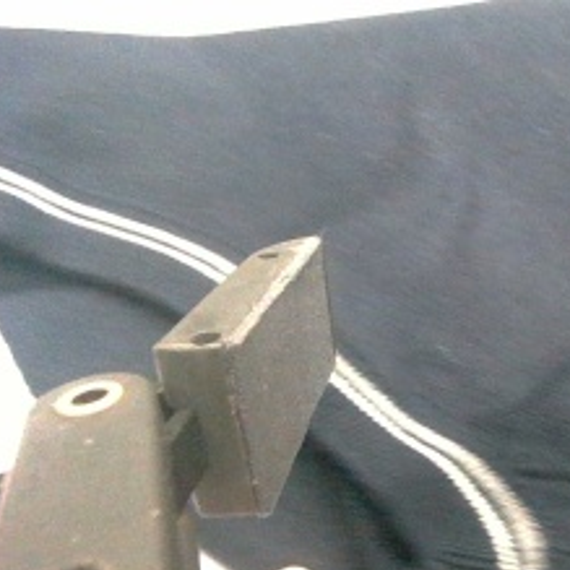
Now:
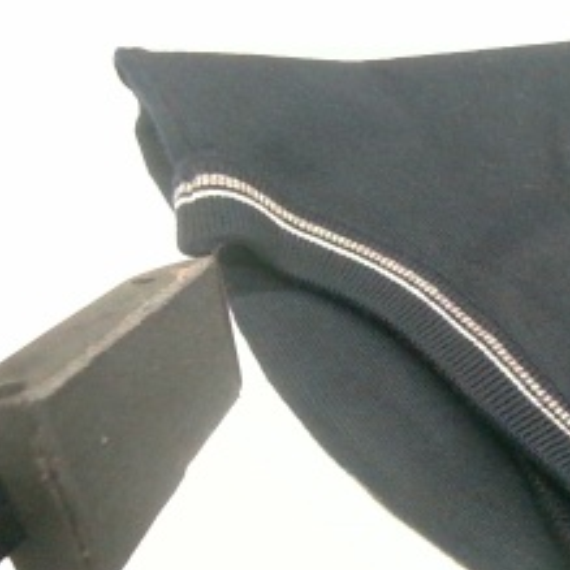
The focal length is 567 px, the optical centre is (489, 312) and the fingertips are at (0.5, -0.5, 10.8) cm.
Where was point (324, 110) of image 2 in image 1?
[123, 86]
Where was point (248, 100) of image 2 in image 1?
[14, 75]
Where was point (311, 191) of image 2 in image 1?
[95, 172]
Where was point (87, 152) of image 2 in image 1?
out of view
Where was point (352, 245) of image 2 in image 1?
[144, 230]
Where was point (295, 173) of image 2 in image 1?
[75, 153]
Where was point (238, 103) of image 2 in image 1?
out of view
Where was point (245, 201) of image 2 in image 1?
out of view
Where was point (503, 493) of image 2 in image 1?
[301, 492]
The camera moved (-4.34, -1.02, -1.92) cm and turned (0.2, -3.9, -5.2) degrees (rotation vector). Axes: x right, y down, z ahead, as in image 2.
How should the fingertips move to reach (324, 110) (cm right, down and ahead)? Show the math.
Match in image 1: (123, 86)
Lens distortion: small
Corrected for the turn = (123, 86) rotated by (-0.2, 3.9, 5.2) degrees = (196, 68)
Disparity in x = 196 - 324 = -128 px
Pixels from centre = 196 - 489 = -293 px
Depth = (focal length × move right - pixels from centre × move ahead) / disparity = (567 × (-4.34) - (-293) × (-1.92)) / (-128) = (-2460.78 - 562.56) / (-128) = -3023.34 / (-128) = 23.6 cm
Right of the camera = (x - centre x) × depth / focal length = (324 - 489) × 23.6 / 567 = -6.9 cm
Down from the camera = (y - centre y) × depth / focal length = (110 - 312) × 23.6 / 567 = -8.4 cm
Offset = (right, down, depth) - fingertips = (-6.9, -8.4, 23.6) - (0.5, -0.5, 10.8) = (-7.4, -7.9, 12.8) cm
Between the fingers? no
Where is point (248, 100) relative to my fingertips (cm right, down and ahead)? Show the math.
Match in image 1: (14, 75)
Lens distortion: small
Corrected for the turn = (14, 75) rotated by (-0.2, 3.9, 5.2) degrees = (98, 51)
Disparity in x = 98 - 248 = -150 px
Pixels from centre = 98 - 489 = -391 px
Depth = (focal length × move right - pixels from centre × move ahead) / disparity = (567 × (-4.34) - (-391) × (-1.92)) / (-150) = (-2460.78 - 750.72) / (-150) = -3211.5 / (-150) = 21.4 cm
Right of the camera = (x - centre x) × depth / focal length = (248 - 489) × 21.4 / 567 = -9.1 cm
Down from the camera = (y - centre y) × depth / focal length = (100 - 312) × 21.4 / 567 = -8.0 cm
Offset = (right, down, depth) - fingertips = (-9.1, -8.0, 21.4) - (0.5, -0.5, 10.8) = (-9.6, -7.5, 10.6) cm
Between the fingers? no
